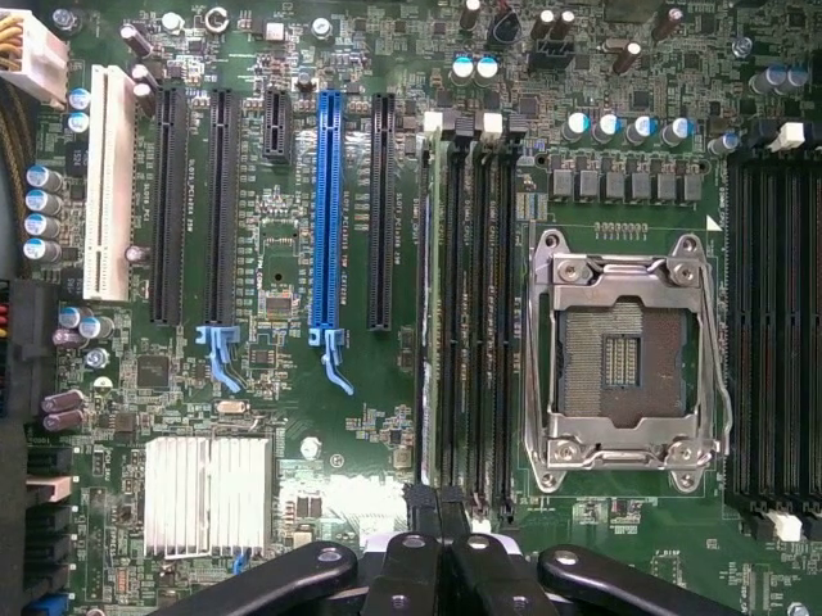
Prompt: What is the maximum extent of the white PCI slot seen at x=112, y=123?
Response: ~0.086 m

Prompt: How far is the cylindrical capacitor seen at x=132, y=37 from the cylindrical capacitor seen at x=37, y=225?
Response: ~0.079 m

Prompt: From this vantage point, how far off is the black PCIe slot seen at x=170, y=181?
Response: ~0.192 m

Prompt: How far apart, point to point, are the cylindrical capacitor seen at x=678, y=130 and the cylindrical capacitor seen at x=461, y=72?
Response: ~0.089 m

